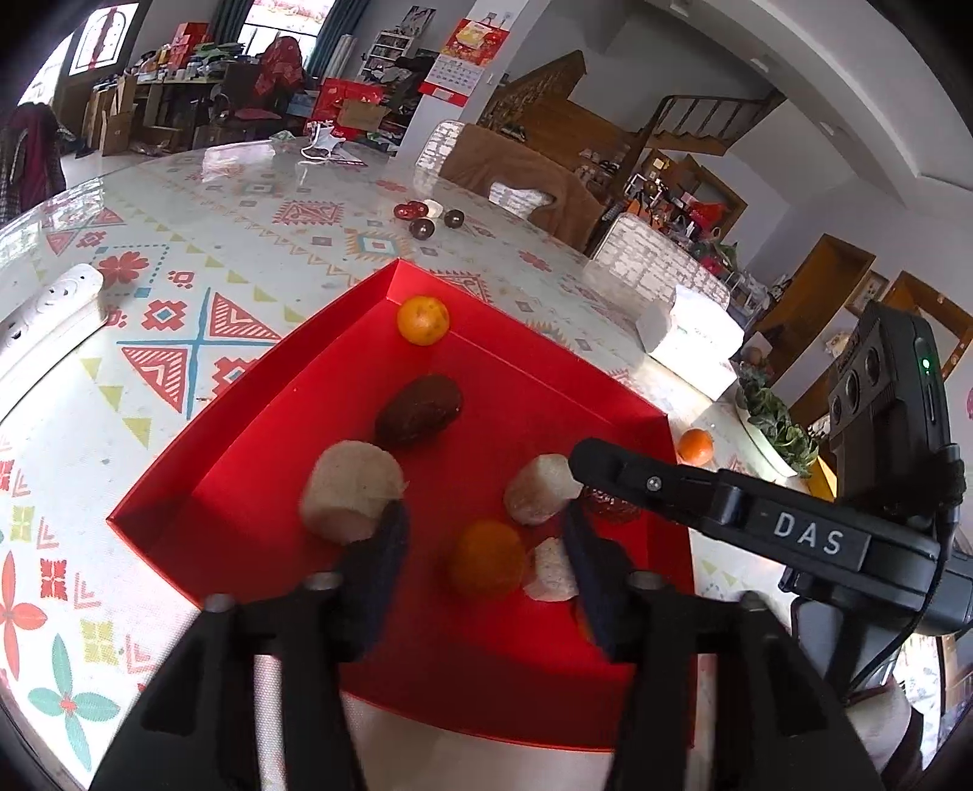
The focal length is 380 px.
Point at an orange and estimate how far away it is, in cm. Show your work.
Position in the image: (424, 317)
Edges: (397, 320), (449, 320)
Apparent span = 449 - 397 = 52 px
True span: about 3.3 cm
Depth = focal length * true span / apparent span = 380 * 3.3 / 52 = 24.1 cm
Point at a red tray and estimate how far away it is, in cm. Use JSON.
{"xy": [511, 669], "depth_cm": 12.6}
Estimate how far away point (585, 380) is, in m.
0.264
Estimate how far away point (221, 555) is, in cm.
10.6
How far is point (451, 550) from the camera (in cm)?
15.5
